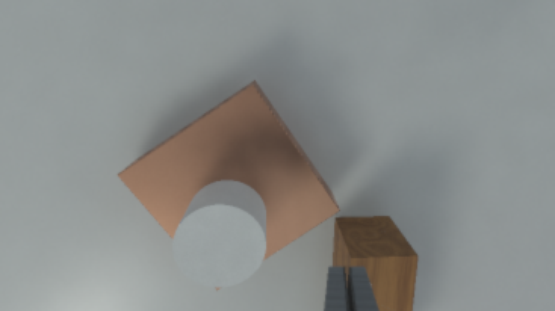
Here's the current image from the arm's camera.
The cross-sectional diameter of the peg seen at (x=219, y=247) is 38 mm.
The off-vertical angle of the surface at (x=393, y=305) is 90°.
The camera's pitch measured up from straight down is 17°.
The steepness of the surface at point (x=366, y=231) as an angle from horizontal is 90°.
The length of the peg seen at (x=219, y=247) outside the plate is 28 mm.
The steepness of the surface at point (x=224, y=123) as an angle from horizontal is 0°.
